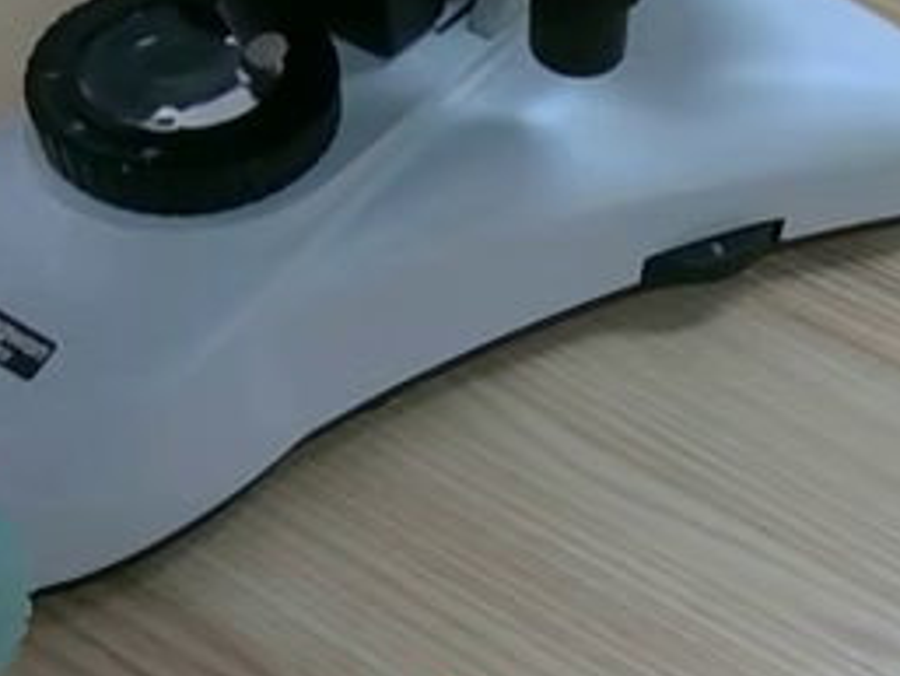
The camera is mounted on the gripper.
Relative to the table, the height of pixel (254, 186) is 7.9 cm.
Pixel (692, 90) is 5.3 cm above the table.
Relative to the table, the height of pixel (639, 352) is 0.0 cm.
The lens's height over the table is 28.0 cm.
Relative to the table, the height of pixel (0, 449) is 4.6 cm.
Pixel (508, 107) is 6.2 cm above the table.
